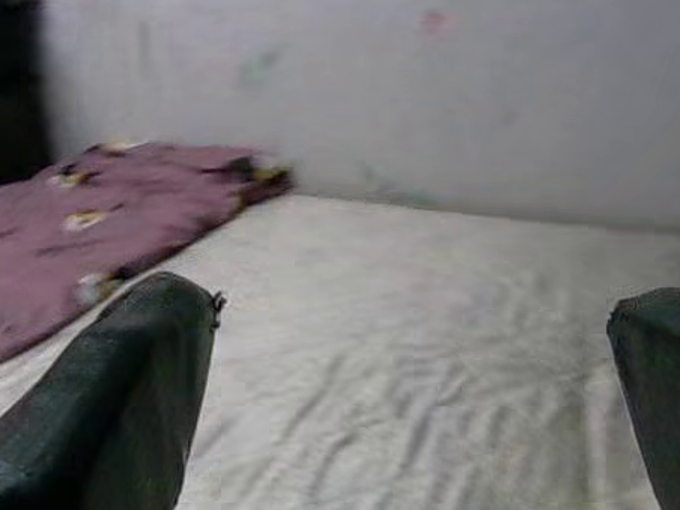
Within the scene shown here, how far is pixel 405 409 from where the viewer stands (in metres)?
0.723

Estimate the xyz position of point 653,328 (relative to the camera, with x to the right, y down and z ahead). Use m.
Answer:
(0.045, 0.011, 0.086)

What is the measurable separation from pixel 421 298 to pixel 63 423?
3.024 feet

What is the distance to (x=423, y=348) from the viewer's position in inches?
33.03

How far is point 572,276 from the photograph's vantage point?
1.005 m

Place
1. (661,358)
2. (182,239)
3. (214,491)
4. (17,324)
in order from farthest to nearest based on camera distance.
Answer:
(182,239) > (17,324) > (214,491) > (661,358)

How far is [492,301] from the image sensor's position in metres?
0.945

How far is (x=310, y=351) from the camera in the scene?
0.846m

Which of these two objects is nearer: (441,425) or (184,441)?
(184,441)

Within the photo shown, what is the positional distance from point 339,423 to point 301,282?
37.0cm

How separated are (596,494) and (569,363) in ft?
0.735

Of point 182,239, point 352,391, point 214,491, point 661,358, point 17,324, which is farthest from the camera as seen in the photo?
point 182,239

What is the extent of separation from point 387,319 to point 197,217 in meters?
0.531

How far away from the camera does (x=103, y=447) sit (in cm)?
6.2

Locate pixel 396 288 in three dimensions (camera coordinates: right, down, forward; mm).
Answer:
(93, 55, 1004)

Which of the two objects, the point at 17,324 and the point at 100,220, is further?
the point at 100,220

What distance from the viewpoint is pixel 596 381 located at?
0.751 m

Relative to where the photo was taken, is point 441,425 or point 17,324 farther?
point 17,324

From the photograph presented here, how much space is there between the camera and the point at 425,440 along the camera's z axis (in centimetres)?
67.3

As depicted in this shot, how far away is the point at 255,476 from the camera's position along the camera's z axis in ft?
2.089

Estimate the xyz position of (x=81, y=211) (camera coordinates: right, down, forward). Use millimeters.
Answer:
(-545, -92, 1326)

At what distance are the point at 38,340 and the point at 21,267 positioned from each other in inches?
9.82

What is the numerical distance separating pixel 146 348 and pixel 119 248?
3.689ft
